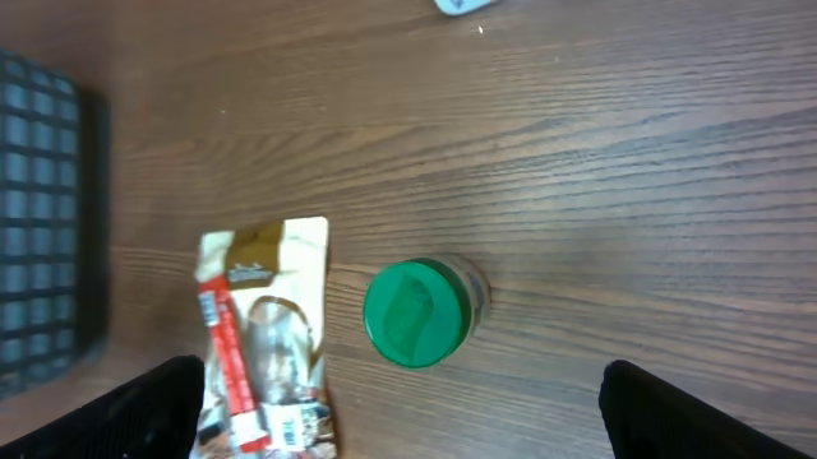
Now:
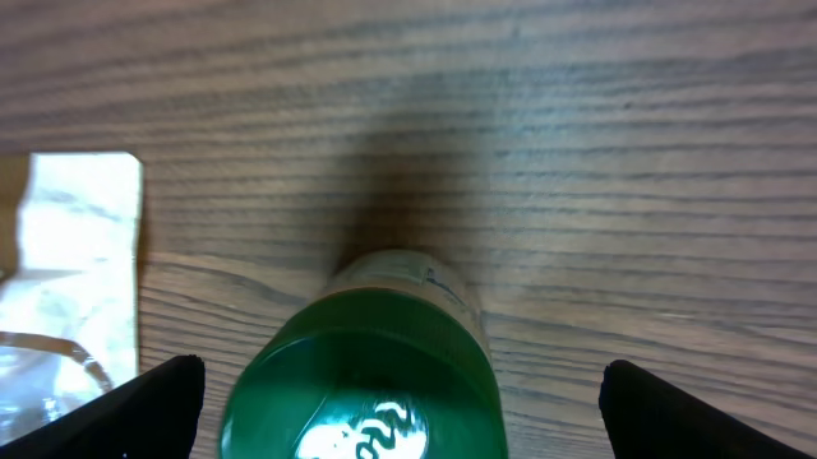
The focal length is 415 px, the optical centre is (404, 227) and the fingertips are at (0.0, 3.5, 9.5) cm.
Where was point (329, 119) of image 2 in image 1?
[412, 193]
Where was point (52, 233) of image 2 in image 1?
[291, 253]
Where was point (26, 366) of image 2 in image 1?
[281, 315]
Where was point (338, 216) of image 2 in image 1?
[418, 240]
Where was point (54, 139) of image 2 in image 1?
[292, 212]
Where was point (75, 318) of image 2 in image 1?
[298, 292]
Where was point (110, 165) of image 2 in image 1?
[315, 222]
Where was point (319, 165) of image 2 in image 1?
[407, 216]
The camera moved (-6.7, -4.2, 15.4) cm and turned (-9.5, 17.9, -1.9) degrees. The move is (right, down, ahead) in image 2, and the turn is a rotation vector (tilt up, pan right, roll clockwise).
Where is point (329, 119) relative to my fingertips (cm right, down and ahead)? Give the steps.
In image 1: (412, 193)
Lens distortion: small
Corrected for the turn = (412, 193) rotated by (9.5, -17.9, 1.9) degrees = (279, 116)
Parallax in x = 279 − 329 = -50 px
Pixels from centre = 279 − 404 = -125 px
Depth = (focal length × move right − pixels from centre × move ahead) / parallax = (415 × (-6.7) − (-125) × 15.4) / (-50) = (-2780.5 − (-1925)) / (-50) = -855.5 / (-50) = 17.1 cm
Right of the camera = (x − centre x) × depth / focal length = (329 − 404) × 17.1 / 415 = -3.1 cm
Down from the camera = (y − centre y) × depth / focal length = (119 − 227) × 17.1 / 415 = -4.5 cm
Offset = (right, down, depth) − fingertips = (-3.1, -4.5, 17.1) − (0.0, 3.5, 9.5) = (-3.1, -8.0, 7.6) cm
Between the fingers? no
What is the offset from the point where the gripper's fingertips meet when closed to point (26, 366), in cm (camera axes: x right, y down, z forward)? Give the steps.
In image 1: (281, 315)
Lens distortion: small
Corrected for the turn = (281, 315) rotated by (9.5, -17.9, 1.9) degrees = (122, 246)
Parallax in y = 246 − 366 = -120 px
Pixels from centre = 246 − 227 = 19 px
Depth = (focal length × move down − pixels from centre × move ahead) / parallax = (415 × (-4.2) − 19 × 15.4) / (-120) = (-1743 − 292.6) / (-120) = -2035.6 / (-120) = 17.0 cm
Right of the camera ≈ -15.7 cm
Down from the camera ≈ 5.7 cm
Offset = (right, down, depth) − fingertips = (-15.7, 5.7, 17.0) − (0.0, 3.5, 9.5) = (-15.7, 2.2, 7.5) cm
Between the fingers? no
